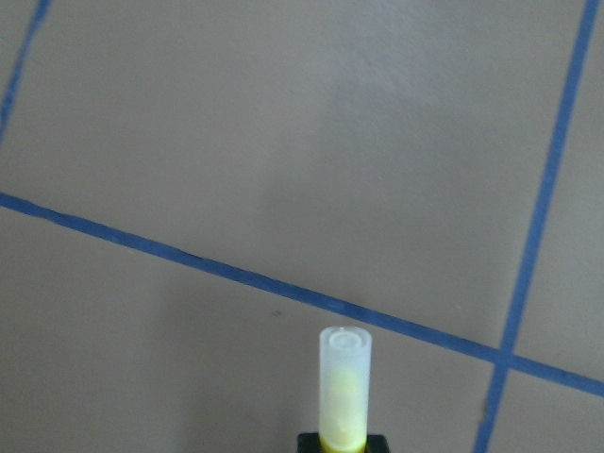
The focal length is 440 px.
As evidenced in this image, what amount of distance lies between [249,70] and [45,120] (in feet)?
0.558

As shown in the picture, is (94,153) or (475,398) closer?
(475,398)

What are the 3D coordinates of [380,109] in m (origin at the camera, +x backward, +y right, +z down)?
(-0.340, 0.061, -0.090)

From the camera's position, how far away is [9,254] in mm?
339

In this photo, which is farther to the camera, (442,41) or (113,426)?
(442,41)

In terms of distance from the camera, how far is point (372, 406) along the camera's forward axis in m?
0.312

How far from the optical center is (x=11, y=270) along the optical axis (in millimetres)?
338

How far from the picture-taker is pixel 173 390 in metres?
0.319

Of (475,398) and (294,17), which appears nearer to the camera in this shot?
(475,398)

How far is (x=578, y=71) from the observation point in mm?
336

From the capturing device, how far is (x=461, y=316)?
31.7cm

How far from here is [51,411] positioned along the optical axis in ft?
1.055

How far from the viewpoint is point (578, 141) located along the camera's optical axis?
33.0cm

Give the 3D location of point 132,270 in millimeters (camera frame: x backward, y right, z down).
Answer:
(-333, -130, 35)

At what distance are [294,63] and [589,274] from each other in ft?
0.894

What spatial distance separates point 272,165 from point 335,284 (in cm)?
10.3

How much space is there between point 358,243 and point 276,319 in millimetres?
83
